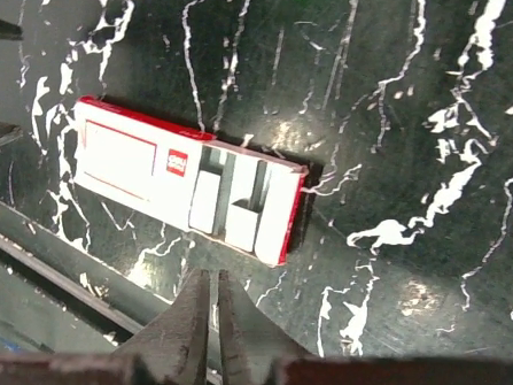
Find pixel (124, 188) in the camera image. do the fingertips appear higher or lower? Lower.
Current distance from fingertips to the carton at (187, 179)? 4.9 cm.
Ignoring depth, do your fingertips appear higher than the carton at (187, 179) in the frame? No.
